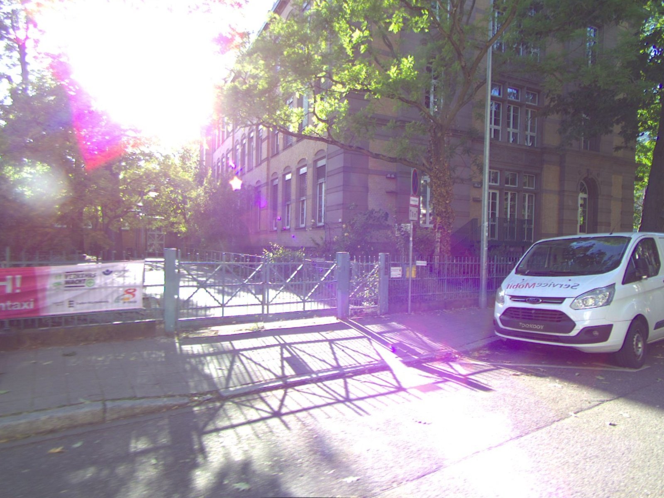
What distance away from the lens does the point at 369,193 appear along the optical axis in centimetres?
1755

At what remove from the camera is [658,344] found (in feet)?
24.5

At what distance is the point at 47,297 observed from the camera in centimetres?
551

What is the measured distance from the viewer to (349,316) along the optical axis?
27.9 ft

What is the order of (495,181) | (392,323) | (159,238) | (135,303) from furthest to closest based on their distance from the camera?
(159,238) → (495,181) → (392,323) → (135,303)

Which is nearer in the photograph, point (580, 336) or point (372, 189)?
point (580, 336)

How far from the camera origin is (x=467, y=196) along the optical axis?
2008cm

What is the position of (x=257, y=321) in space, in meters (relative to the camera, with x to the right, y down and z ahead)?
(-1.38, 1.29, 7.48)

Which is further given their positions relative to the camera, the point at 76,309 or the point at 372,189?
the point at 372,189

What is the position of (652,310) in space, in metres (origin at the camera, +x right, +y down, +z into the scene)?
(4.94, 0.91, 6.62)

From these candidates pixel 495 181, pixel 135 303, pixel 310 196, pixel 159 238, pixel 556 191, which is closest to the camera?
pixel 135 303

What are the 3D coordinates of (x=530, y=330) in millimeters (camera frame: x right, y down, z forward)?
(3007, 1186, 6398)

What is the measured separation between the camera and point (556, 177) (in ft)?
75.2

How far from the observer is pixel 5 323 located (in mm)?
5453

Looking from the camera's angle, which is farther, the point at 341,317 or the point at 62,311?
the point at 341,317

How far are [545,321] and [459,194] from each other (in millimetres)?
14091

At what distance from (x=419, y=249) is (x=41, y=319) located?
8.07 m

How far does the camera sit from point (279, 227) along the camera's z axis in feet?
78.2

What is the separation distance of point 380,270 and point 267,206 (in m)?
17.8

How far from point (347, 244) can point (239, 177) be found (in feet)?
49.0

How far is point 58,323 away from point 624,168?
29.9 m

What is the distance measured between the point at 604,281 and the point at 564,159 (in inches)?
764

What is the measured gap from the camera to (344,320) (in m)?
8.26
